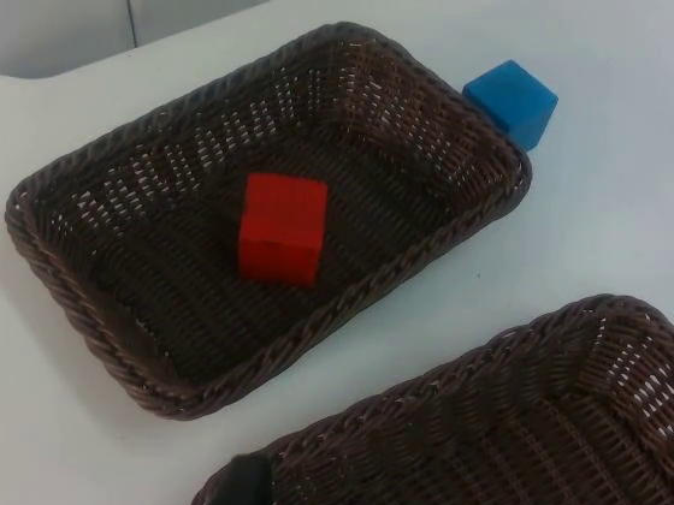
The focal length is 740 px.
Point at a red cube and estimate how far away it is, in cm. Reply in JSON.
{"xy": [284, 207], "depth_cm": 44.4}
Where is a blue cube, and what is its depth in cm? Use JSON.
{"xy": [520, 105], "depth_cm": 52.6}
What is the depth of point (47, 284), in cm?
41.0
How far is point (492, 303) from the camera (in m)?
0.498
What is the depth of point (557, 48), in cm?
63.6
